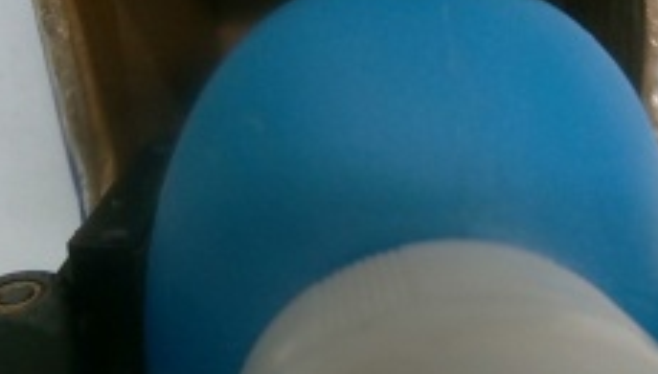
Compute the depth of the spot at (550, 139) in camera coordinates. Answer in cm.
7.8 centimeters
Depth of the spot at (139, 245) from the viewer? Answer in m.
0.087 meters
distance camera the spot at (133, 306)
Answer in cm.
8.8 centimeters
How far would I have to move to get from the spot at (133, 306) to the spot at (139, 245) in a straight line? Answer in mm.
9 millimeters
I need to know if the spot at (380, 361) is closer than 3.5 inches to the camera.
yes
